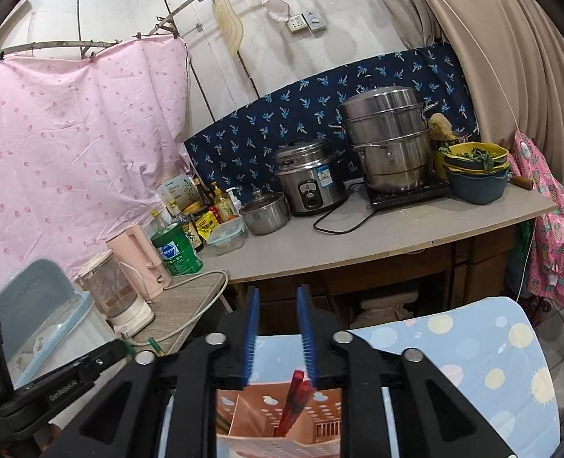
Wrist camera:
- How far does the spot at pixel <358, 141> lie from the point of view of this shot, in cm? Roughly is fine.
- 67 centimetres
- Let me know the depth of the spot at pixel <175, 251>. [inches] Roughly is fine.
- 29 inches
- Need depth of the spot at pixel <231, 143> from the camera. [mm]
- 1098 millimetres
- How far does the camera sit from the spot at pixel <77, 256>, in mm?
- 530 millimetres
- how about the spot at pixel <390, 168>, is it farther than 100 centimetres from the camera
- No
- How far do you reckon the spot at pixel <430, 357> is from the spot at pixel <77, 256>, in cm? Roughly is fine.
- 93 centimetres
